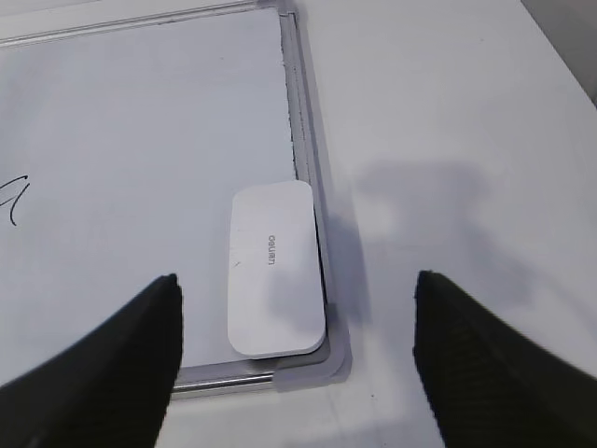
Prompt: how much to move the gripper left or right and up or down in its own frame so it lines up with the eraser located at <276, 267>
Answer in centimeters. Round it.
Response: It's 1 cm left and 9 cm down.

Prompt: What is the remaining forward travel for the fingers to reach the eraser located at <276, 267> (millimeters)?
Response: Still 159 mm.

